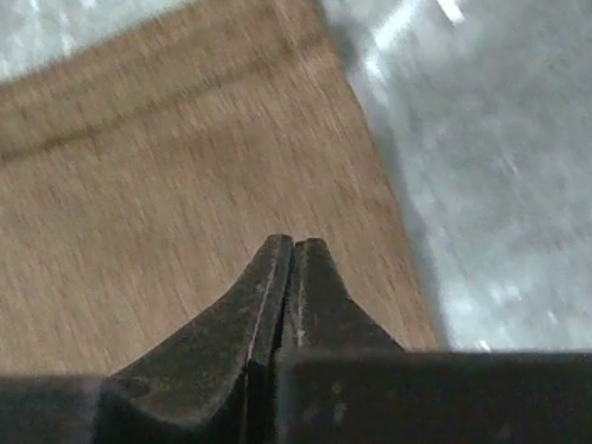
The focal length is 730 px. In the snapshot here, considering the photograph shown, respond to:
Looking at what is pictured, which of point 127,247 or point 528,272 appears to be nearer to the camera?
point 528,272

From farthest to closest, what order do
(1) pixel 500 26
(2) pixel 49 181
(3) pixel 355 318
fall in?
(2) pixel 49 181
(1) pixel 500 26
(3) pixel 355 318

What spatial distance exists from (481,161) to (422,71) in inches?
1.05

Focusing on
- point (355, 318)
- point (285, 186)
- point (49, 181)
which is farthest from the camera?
point (49, 181)

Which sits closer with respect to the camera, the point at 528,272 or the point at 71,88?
the point at 528,272

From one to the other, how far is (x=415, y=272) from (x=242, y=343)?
104 mm

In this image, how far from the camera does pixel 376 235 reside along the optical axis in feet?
0.62

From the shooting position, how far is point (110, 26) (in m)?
0.21

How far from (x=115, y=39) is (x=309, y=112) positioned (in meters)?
0.06

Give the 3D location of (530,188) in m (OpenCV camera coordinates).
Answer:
(0.057, -0.008, 0.175)

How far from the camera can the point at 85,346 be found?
0.22 meters

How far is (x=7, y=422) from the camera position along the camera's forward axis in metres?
0.03

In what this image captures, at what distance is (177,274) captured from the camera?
0.21 meters

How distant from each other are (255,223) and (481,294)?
0.06 m

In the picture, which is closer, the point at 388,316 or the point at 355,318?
the point at 355,318

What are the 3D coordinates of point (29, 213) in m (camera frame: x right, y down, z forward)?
(-0.080, -0.003, 0.225)

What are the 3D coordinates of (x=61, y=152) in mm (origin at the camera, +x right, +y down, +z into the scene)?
(-69, -21, 219)

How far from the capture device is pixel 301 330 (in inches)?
3.71

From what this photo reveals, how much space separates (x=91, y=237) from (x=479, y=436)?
0.651ft

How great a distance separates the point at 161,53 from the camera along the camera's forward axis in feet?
0.67

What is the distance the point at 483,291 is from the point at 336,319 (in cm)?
9.3

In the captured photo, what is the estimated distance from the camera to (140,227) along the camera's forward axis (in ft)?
0.70

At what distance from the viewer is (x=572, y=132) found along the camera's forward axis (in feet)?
0.56
